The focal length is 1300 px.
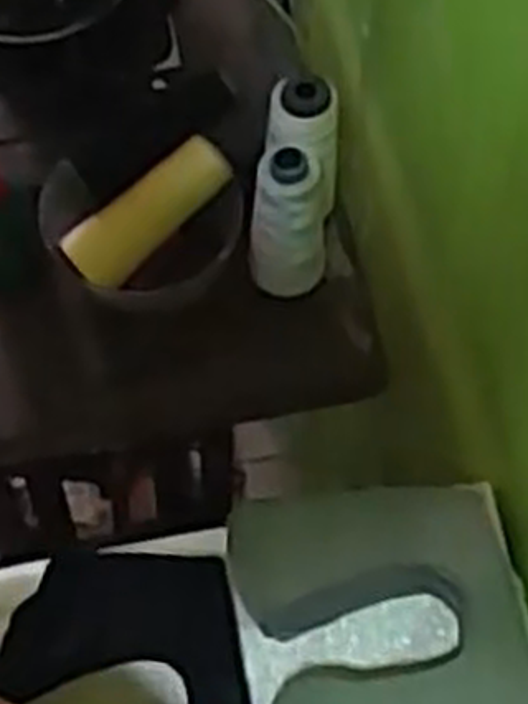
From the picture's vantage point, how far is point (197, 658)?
0.67 meters

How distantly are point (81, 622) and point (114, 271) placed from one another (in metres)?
0.23

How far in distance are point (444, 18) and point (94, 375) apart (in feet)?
0.97

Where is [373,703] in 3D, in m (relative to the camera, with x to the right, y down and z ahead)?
(0.052, 0.168, 0.643)

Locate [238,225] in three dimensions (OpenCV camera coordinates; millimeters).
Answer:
(-16, -78, 789)

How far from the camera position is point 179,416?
801mm

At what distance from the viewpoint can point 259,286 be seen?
813mm

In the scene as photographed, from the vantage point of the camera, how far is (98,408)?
2.588 feet

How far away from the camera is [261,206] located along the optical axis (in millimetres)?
741

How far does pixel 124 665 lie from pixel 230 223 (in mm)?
269

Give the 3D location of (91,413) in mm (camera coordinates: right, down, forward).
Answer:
(-105, 37, 788)

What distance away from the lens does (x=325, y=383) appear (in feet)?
2.62

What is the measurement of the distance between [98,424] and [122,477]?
0.60 m

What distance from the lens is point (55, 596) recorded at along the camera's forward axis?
0.69 meters

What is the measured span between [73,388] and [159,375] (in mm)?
53

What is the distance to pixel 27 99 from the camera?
890 millimetres

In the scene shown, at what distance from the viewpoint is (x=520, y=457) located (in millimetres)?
698

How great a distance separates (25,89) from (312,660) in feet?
1.44
